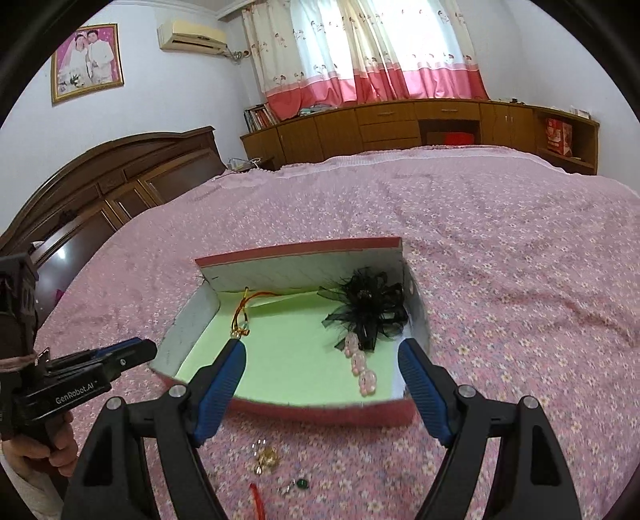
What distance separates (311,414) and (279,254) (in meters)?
0.179

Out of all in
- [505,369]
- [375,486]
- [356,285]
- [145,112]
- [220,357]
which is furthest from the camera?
[145,112]

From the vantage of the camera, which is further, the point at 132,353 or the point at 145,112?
the point at 145,112

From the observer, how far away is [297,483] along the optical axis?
14.2 centimetres

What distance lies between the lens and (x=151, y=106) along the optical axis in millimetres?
1070

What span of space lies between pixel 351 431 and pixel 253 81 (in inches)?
116.04

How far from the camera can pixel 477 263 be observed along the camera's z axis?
0.265 m

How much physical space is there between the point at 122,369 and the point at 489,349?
1.029ft

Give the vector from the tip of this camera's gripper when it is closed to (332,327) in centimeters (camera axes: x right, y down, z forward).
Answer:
(1.2, 1.8, 14.0)

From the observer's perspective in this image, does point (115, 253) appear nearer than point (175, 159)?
Yes

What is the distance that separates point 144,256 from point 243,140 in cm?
199.5

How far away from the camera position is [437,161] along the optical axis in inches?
29.73

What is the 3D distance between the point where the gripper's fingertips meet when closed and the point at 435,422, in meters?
0.074

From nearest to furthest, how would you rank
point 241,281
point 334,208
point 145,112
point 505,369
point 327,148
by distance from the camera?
point 505,369
point 241,281
point 334,208
point 145,112
point 327,148

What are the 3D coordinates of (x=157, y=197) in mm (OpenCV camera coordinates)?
(-933, -463, 1121)

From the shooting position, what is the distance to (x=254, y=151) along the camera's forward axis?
212.8 cm

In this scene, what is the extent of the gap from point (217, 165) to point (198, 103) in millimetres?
660

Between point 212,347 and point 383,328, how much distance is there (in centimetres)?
21.1

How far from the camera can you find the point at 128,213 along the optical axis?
37.08 inches

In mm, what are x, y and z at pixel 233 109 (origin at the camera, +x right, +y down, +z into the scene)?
(-875, -1675, 1911)

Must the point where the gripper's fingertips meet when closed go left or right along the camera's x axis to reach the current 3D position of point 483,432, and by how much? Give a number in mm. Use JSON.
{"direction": "right", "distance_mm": 47}

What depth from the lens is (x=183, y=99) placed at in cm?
133.3

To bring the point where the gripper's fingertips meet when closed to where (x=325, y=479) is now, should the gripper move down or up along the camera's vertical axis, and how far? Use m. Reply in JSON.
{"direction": "down", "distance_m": 0.119}

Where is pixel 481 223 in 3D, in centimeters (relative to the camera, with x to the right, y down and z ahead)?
(24.5, -8.3, 31.2)

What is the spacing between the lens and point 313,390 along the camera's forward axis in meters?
0.211

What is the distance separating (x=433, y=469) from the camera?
12.4 centimetres

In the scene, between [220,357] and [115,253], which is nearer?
[220,357]
